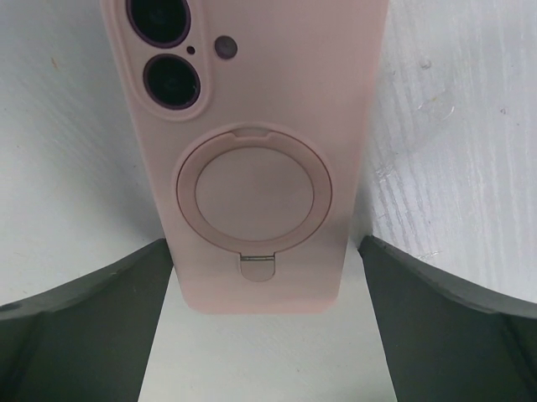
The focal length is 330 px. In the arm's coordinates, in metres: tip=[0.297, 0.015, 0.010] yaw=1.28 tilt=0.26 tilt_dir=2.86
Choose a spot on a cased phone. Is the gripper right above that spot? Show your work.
Cased phone: at (248, 92)
Spot straight below the gripper: (266, 244)
Offset right in the image ≈ -0.004 m
Offset up in the image ≈ 0.072 m
Image right, in the arm's axes = (cos(yaw), sin(yaw)) = (cos(1.28), sin(1.28)) = (0.287, 0.958)
Image up, in the arm's axes = (-sin(yaw), cos(yaw)) = (-0.958, 0.287)
Move = offset right * image right + offset up * image up = -0.004 * (0.287, 0.958) + 0.072 * (-0.958, 0.287) = (-0.070, 0.017) m
Target = tip + move = (0.297, 0.015) + (-0.070, 0.017) = (0.227, 0.032) m
Length of the move = sqrt((-0.070)^2 + 0.017^2) = 0.072 m
Lined up (within 0.02 m)? 0.072 >= 0.02, so no
